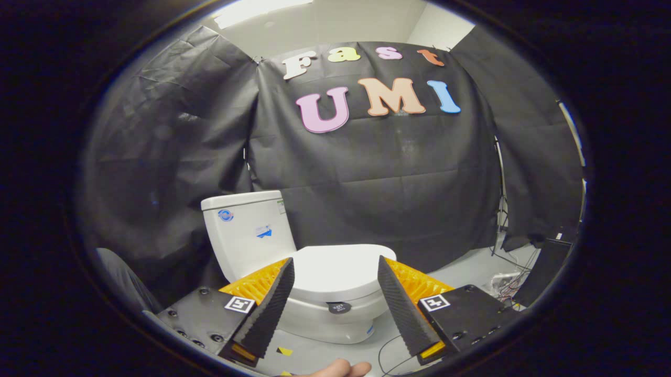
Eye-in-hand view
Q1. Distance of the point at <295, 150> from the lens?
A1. around 90.3cm

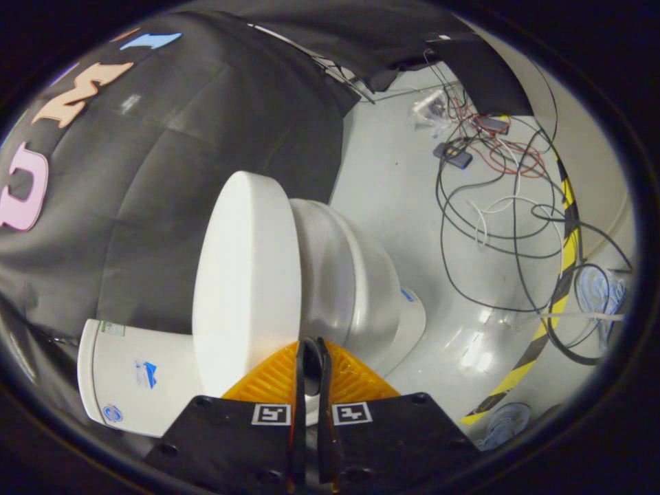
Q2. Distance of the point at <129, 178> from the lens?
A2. around 40.8cm

